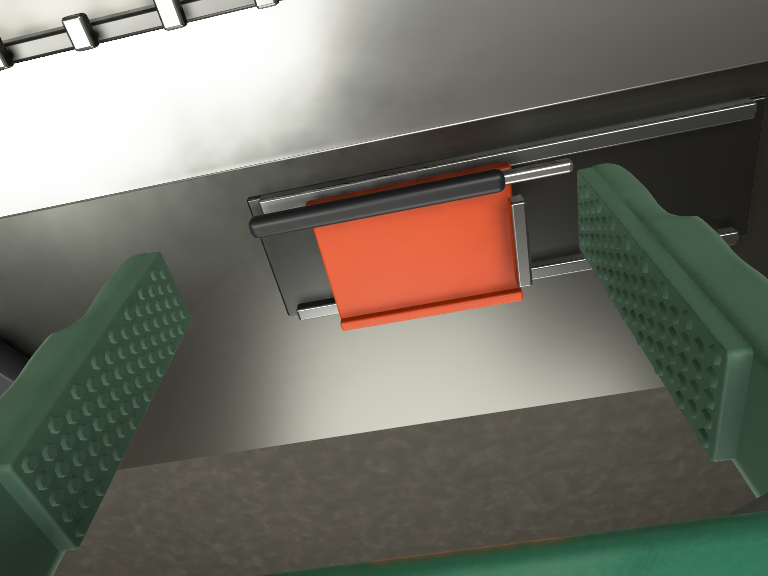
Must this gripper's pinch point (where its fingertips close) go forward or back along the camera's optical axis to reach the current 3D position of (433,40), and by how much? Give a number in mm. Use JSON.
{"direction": "forward", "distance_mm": 146}

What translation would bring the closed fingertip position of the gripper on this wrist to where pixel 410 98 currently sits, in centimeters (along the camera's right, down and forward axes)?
(1.8, -9.3, 16.2)

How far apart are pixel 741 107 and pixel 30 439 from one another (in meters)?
0.40

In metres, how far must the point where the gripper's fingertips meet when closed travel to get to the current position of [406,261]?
0.24

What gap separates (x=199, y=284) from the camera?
0.43 meters

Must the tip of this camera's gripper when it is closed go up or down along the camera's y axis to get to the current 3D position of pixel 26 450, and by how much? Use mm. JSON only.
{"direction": "down", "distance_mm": 36}

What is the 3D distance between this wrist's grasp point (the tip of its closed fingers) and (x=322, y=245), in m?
0.23

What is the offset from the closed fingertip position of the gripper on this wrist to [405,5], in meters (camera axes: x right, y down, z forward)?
(0.014, -0.131, 0.137)

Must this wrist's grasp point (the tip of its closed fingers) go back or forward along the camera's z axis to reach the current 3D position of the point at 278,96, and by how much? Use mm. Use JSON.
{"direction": "forward", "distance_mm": 161}

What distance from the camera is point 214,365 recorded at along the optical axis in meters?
0.47

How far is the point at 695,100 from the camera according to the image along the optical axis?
14.09 inches

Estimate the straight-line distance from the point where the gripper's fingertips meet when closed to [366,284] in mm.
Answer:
248

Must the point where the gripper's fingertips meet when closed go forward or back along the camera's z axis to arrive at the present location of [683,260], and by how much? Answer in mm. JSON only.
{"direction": "back", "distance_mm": 52}

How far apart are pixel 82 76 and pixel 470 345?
322 mm

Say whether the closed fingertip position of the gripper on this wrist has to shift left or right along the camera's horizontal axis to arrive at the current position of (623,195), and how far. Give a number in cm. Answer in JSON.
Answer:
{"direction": "right", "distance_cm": 5.3}

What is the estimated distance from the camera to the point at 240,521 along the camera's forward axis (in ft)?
5.76

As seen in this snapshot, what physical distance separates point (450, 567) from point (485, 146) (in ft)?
1.16

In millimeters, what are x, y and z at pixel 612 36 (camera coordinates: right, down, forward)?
(117, -129, 291)

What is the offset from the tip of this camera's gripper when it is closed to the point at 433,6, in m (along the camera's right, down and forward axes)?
(0.028, -0.131, 0.138)

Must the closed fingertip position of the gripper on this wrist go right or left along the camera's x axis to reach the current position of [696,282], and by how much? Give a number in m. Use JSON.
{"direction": "right", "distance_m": 0.053}
